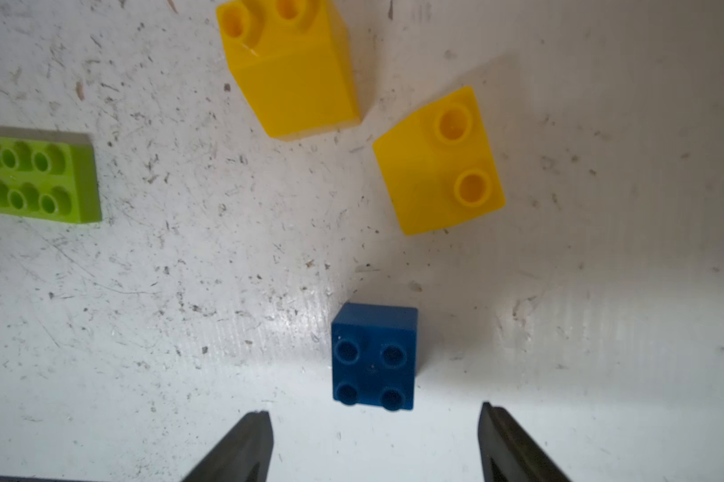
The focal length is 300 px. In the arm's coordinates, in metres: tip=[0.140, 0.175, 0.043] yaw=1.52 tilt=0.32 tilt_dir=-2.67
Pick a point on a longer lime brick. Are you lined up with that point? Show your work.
Longer lime brick: pixel (19, 177)
Where the gripper would land: (379, 391)
Error right in the picture: about -0.158 m
Error up in the picture: about 0.074 m
Picture right, in the arm's axes = (cos(yaw), sin(yaw)) = (cos(1.52), sin(1.52)) = (0.051, 0.999)
Picture up, in the arm's axes = (-sin(yaw), cos(yaw)) = (-0.999, 0.051)
Move = error right * picture right + error up * picture up = -0.158 * (0.051, 0.999) + 0.074 * (-0.999, 0.051) = (-0.082, -0.154) m
Target = tip + move = (0.140, 0.175) + (-0.082, -0.154) = (0.058, 0.021) m
Length of the move = sqrt((-0.082)^2 + (-0.154)^2) = 0.174 m
Lined up (within 0.02 m)? 0.174 >= 0.02, so no
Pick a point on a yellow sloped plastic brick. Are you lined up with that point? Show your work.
Yellow sloped plastic brick: pixel (435, 160)
Where the gripper would land: (379, 391)
Error right in the picture: about 0.016 m
Error up in the picture: about 0.078 m
Picture right, in the arm's axes = (cos(yaw), sin(yaw)) = (cos(1.52), sin(1.52)) = (0.051, 0.999)
Picture up, in the arm's axes = (-sin(yaw), cos(yaw)) = (-0.999, 0.051)
Move = error right * picture right + error up * picture up = 0.016 * (0.051, 0.999) + 0.078 * (-0.999, 0.051) = (-0.077, 0.020) m
Target = tip + move = (0.140, 0.175) + (-0.077, 0.020) = (0.063, 0.195) m
Length of the move = sqrt((-0.077)^2 + 0.020^2) = 0.080 m
Lined up (within 0.02 m)? 0.080 >= 0.02, so no
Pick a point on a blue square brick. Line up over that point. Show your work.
Blue square brick: pixel (373, 331)
Where the gripper would land: (379, 391)
Error right in the picture: about -0.002 m
Error up in the picture: about 0.023 m
Picture right, in the arm's axes = (cos(yaw), sin(yaw)) = (cos(1.52), sin(1.52)) = (0.051, 0.999)
Picture up, in the arm's axes = (-sin(yaw), cos(yaw)) = (-0.999, 0.051)
Move = error right * picture right + error up * picture up = -0.002 * (0.051, 0.999) + 0.023 * (-0.999, 0.051) = (-0.023, -0.001) m
Target = tip + move = (0.140, 0.175) + (-0.023, -0.001) = (0.117, 0.174) m
Length of the move = sqrt((-0.023)^2 + (-0.001)^2) = 0.023 m
Lined up before moving (within 0.02 m)? 0.023 >= 0.02, so no
